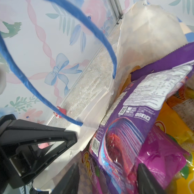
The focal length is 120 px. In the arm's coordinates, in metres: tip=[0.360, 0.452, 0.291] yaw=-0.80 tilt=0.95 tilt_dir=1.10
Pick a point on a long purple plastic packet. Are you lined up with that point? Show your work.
Long purple plastic packet: pixel (130, 110)
Where the gripper would land if it went straight down: (116, 167)
Error right in the image ≈ 0.018 m
Error up in the image ≈ 0.052 m
Image right, in the arm's axes = (cos(yaw), sin(yaw)) = (cos(-0.80), sin(-0.80)) = (0.697, -0.717)
Image up, in the arm's axes = (-sin(yaw), cos(yaw)) = (0.717, 0.697)
Move = error right · image right + error up · image up = 0.018 · (0.697, -0.717) + 0.052 · (0.717, 0.697) = (0.050, 0.023) m
Target = tip + move = (0.360, 0.452) + (0.050, 0.023) = (0.410, 0.475) m
Length of the move = √(0.050² + 0.023²) = 0.055 m
Lined up (within 0.02 m)? 0.055 ≥ 0.02, so no
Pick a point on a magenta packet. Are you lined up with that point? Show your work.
Magenta packet: pixel (161, 154)
Where the gripper would land if it went straight down: (116, 167)
Error right in the image ≈ 0.042 m
Error up in the image ≈ 0.011 m
Image right, in the arm's axes = (cos(yaw), sin(yaw)) = (cos(-0.80), sin(-0.80)) = (0.697, -0.717)
Image up, in the arm's axes = (-sin(yaw), cos(yaw)) = (0.717, 0.697)
Move = error right · image right + error up · image up = 0.042 · (0.697, -0.717) + 0.011 · (0.717, 0.697) = (0.037, -0.022) m
Target = tip + move = (0.360, 0.452) + (0.037, -0.022) = (0.397, 0.430) m
Length of the move = √(0.037² + (-0.022)²) = 0.043 m
Lined up (within 0.02 m)? 0.043 ≥ 0.02, so no
